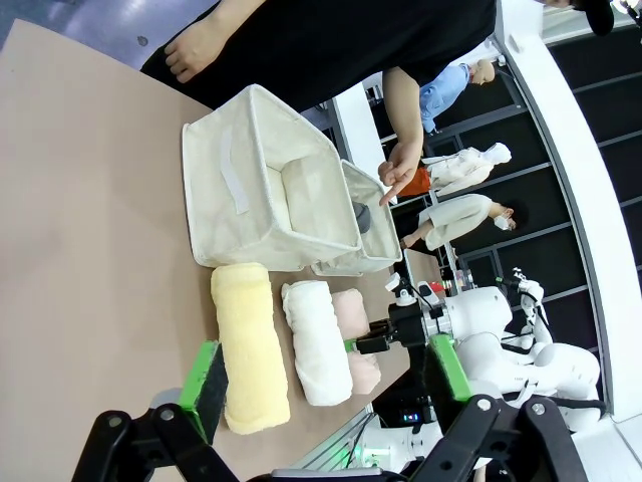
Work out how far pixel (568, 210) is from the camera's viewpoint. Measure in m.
About 3.697 meters
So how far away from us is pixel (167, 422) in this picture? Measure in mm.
About 92 millimeters
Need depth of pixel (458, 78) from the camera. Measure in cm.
About 222.5 centimeters
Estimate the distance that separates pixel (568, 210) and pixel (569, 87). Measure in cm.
About 160.0 centimeters
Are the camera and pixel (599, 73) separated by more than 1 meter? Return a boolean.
True
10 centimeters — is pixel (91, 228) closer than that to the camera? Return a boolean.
False
